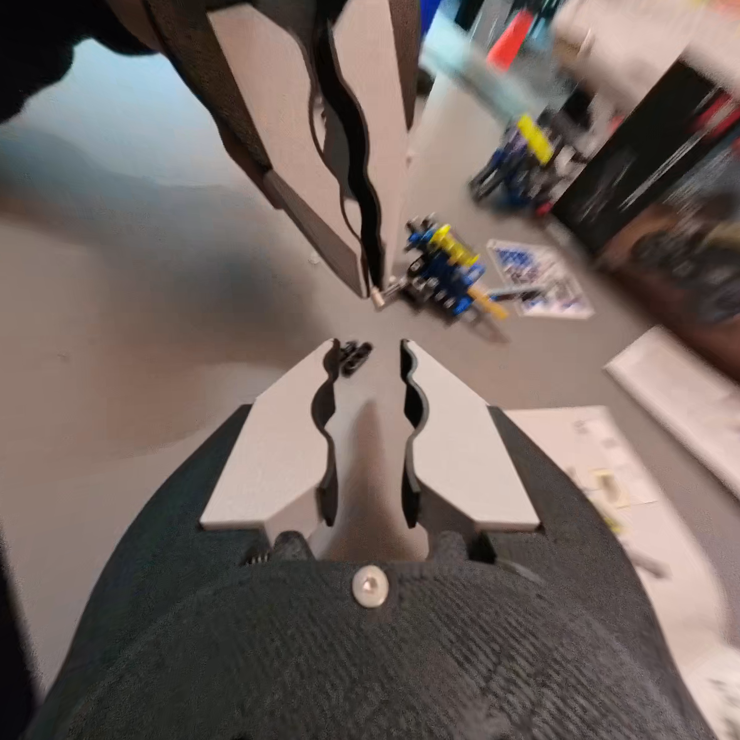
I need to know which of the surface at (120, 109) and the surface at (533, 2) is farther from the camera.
The surface at (533, 2).

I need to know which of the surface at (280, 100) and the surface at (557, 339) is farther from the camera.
The surface at (557, 339).

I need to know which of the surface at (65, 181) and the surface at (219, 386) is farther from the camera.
The surface at (65, 181).

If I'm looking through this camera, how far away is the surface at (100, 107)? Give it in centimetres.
About 22.9 cm.

